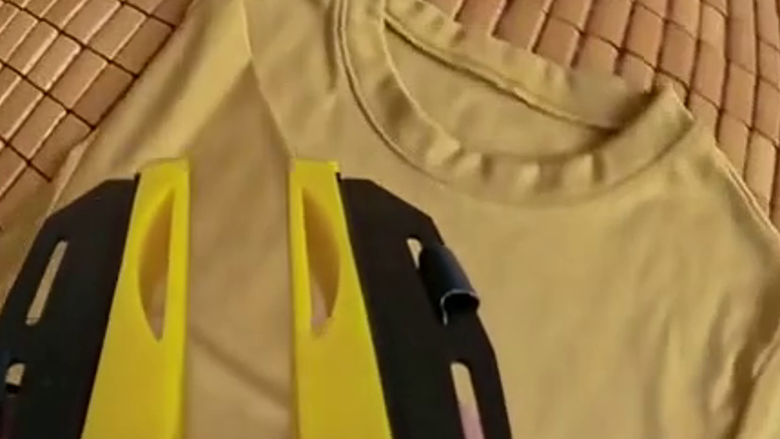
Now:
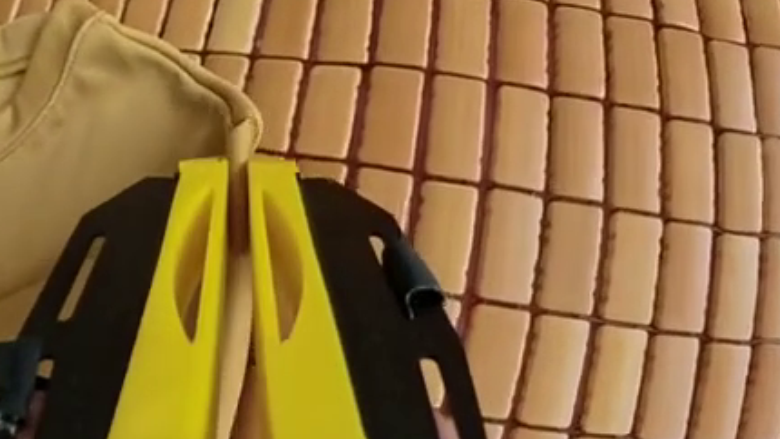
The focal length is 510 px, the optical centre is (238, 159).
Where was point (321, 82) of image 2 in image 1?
out of view
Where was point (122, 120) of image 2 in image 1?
[692, 218]
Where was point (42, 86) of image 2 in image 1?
[632, 155]
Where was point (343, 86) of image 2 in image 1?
out of view
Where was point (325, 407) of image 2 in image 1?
moved
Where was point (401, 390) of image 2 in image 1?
on the gripper
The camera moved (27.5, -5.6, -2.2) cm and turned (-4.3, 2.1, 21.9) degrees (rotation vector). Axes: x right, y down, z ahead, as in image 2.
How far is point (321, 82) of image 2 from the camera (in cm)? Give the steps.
Same point in image 1: out of view, so can't triangulate
Depth ≈ 20.8 cm
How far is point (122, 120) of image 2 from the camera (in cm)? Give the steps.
Same point in image 1: (692, 218)
Lens distortion: too large to triangulate
Depth ≈ 23.3 cm
